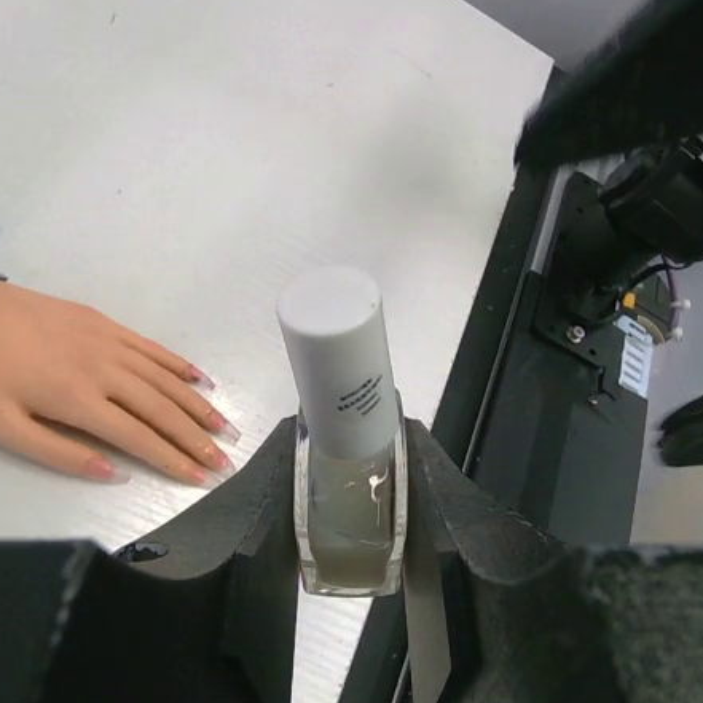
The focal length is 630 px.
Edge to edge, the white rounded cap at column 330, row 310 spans 1.4 cm.
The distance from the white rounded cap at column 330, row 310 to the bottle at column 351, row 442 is 2.5 cm.
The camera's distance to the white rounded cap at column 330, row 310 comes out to 8.7 cm.
